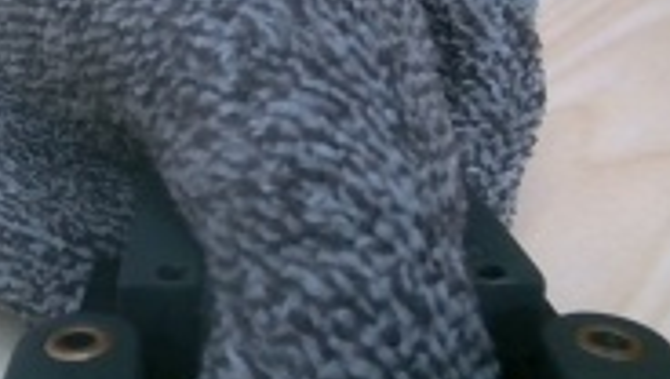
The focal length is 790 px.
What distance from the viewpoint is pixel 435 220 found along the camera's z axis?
3.17 inches

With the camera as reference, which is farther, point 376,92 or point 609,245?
point 609,245

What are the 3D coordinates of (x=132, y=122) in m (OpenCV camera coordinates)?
(-0.023, -0.008, 0.088)

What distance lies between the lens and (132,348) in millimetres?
70

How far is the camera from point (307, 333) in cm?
7.3

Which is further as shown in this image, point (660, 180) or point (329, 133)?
point (660, 180)

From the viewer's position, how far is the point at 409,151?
0.083m

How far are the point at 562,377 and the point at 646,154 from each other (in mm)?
110

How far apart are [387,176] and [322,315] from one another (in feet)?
0.051

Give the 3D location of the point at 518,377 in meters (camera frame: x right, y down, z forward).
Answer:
(0.017, 0.018, 0.080)

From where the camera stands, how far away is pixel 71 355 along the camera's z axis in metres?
0.070

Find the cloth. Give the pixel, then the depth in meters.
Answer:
(267, 60), 0.080 meters

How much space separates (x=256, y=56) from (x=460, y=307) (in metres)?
0.032

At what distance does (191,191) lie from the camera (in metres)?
0.081

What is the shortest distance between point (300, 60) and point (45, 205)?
47 millimetres

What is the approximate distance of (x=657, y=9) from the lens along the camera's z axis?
0.192 m

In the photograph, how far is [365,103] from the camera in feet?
0.267

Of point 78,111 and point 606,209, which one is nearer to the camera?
point 78,111
